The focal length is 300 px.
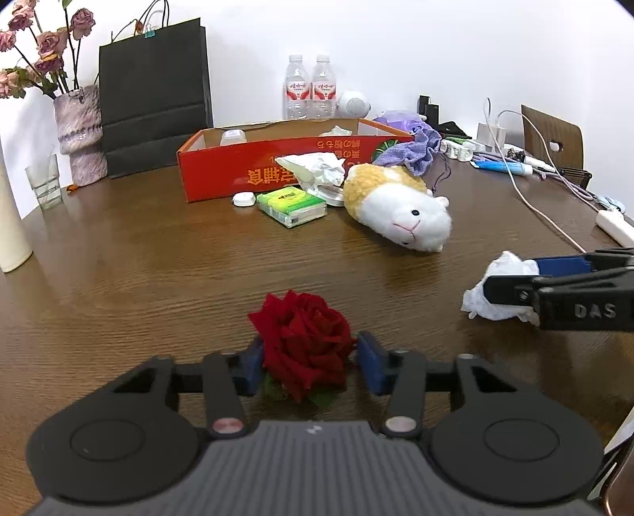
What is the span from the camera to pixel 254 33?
535 mm

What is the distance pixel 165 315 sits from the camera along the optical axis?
0.623 feet

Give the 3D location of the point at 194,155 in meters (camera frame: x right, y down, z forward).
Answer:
(-0.150, -0.136, 0.327)

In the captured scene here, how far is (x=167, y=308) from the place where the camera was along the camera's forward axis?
0.642ft

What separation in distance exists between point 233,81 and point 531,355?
0.751 metres

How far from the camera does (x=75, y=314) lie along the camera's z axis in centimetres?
18.5

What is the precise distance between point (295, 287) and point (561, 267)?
21.0 centimetres

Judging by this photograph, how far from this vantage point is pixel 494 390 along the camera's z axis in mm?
74

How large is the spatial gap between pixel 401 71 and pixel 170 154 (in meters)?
0.630

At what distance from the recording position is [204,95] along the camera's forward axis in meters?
0.502

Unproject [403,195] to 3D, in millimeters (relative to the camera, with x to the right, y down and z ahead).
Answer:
(75, -60, 240)

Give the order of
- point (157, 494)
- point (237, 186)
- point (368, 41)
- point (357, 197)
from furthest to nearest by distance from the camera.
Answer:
point (368, 41), point (237, 186), point (357, 197), point (157, 494)

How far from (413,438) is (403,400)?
1.5 cm

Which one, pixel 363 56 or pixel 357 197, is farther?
pixel 363 56

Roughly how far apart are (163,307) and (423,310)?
18.7 centimetres

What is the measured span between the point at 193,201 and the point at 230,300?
218mm

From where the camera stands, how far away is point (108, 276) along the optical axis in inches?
8.99

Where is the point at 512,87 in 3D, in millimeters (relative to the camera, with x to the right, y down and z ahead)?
(689, -621, 722)

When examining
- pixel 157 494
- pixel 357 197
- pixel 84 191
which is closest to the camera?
pixel 157 494

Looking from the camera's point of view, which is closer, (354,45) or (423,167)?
(423,167)

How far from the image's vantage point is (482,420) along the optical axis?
5.5 cm

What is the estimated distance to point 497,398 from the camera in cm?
6.2

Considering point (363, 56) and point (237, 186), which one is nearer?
point (237, 186)
